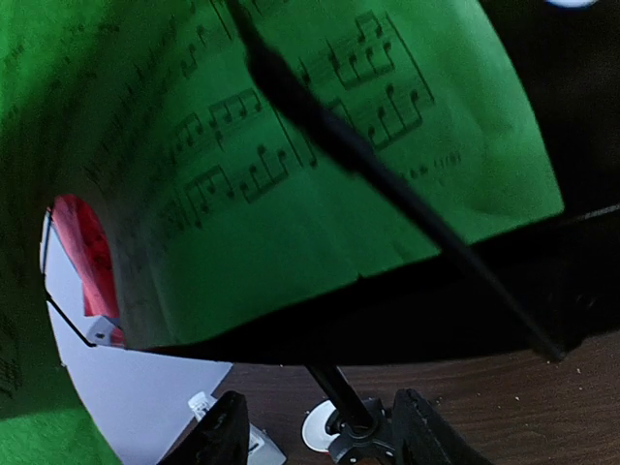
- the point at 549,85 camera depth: 2 inches.
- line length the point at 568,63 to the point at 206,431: 5 inches.
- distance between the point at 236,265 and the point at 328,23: 3 inches.
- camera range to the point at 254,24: 3 inches.
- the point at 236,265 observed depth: 4 inches.
